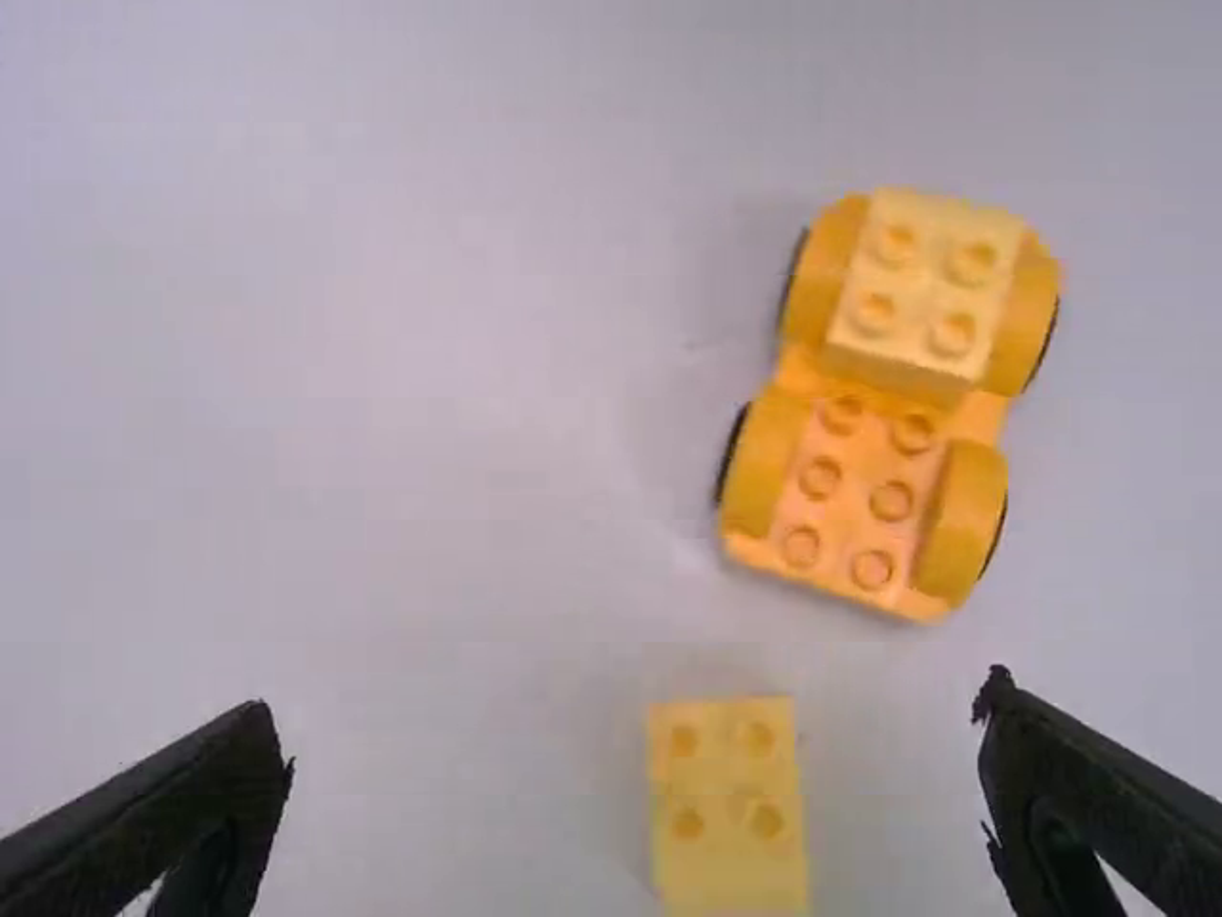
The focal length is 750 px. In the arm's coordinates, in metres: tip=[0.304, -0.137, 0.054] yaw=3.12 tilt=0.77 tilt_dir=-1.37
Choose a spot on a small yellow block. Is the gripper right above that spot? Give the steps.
Small yellow block: pixel (728, 812)
Spot straight below the gripper: (700, 716)
Error right in the picture ≈ 0.004 m
Error up in the picture ≈ -0.018 m
Picture right, in the arm's axes = (cos(yaw), sin(yaw)) = (cos(3.12), sin(3.12)) = (-1.000, 0.022)
Picture up, in the arm's axes = (-sin(yaw), cos(yaw)) = (-0.022, -1.000)
Move = error right × picture right + error up × picture up = 0.004 × (-1.000, 0.022) + (-0.018) × (-0.022, -1.000) = (-0.004, 0.018) m
Goal = tip + move = (0.304, -0.137) + (-0.004, 0.018) = (0.300, -0.119) m
Length of the move = √((-0.004)² + 0.018²) = 0.018 m
Lined up (within 0.02 m)? 0.018 < 0.02, so yes
